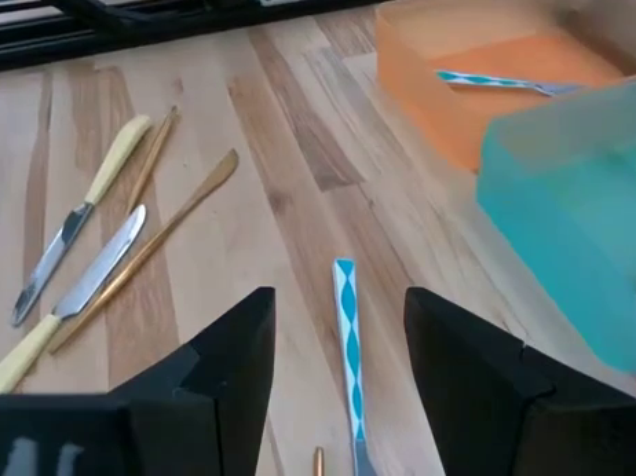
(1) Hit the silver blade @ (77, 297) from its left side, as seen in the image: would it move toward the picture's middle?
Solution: yes
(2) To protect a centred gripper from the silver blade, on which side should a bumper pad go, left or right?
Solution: left
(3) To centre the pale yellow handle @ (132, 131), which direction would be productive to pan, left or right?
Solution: left
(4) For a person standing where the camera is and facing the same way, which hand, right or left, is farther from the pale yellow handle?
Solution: right
